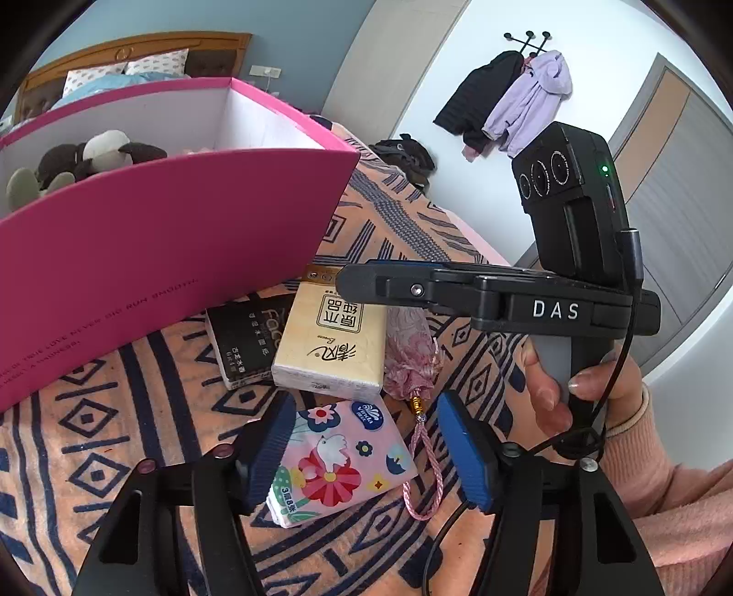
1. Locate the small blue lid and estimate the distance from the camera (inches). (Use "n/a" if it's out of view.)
n/a
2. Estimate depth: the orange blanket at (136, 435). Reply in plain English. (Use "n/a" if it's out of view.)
Close to 4.0 inches.
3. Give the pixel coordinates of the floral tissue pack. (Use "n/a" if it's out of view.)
(339, 462)
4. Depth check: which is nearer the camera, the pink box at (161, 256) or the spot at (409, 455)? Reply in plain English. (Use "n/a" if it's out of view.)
The pink box at (161, 256).
